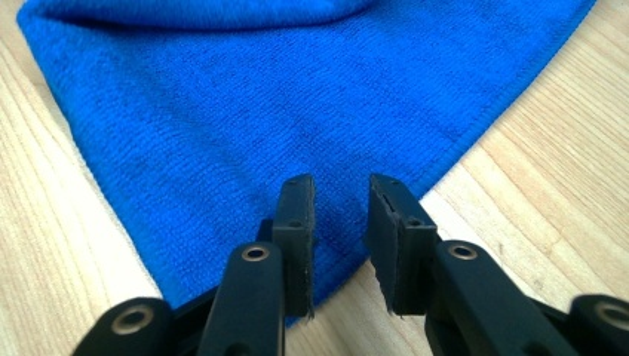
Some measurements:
what is distance of the spot at pixel (319,246) to the camera
(1) 0.14 m
(2) 0.09 m
Answer: 2
Please verify whether the lens is less than 0.074 m from the spot at pixel (27,20).
(1) No
(2) Yes
Answer: 1
Is it the spot at pixel (310,263) or the spot at pixel (307,40) that's closer to the camera?
(1) the spot at pixel (310,263)
(2) the spot at pixel (307,40)
Answer: 1
the depth at the spot at pixel (499,322)?
(1) 0.09 m
(2) 0.05 m
(3) 0.26 m
(4) 0.15 m
Answer: 2
Please report the distance between the lens and the spot at pixel (353,217).
(1) 0.16 m
(2) 0.27 m
(3) 0.10 m
Answer: 3
